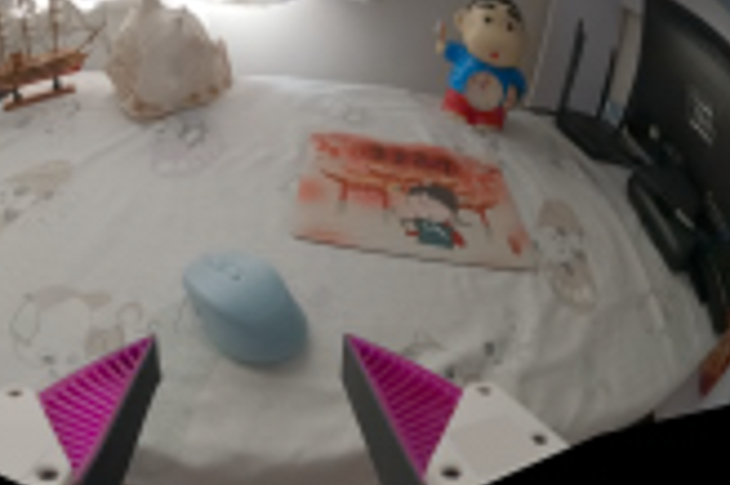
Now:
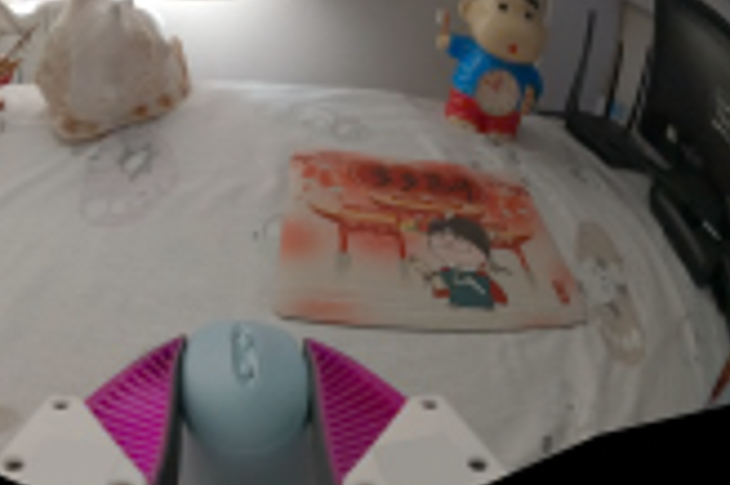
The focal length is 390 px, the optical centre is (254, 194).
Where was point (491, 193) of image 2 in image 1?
[468, 170]
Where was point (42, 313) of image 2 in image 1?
[129, 233]
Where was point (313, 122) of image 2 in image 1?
[330, 111]
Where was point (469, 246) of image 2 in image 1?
[439, 205]
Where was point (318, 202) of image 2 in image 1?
[327, 168]
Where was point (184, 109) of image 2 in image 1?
[228, 96]
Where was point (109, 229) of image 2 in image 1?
[175, 180]
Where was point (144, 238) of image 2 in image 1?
[202, 186]
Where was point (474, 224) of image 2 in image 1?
[447, 191]
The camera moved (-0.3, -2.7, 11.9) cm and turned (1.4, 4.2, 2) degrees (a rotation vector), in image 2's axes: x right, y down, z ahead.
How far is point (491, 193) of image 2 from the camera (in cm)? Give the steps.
Same point in image 1: (468, 170)
Lens distortion: too large to triangulate
Depth ≈ 34.2 cm
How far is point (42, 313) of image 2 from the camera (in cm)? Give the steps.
Same point in image 1: (129, 233)
Lens distortion: too large to triangulate
Depth ≈ 21.0 cm
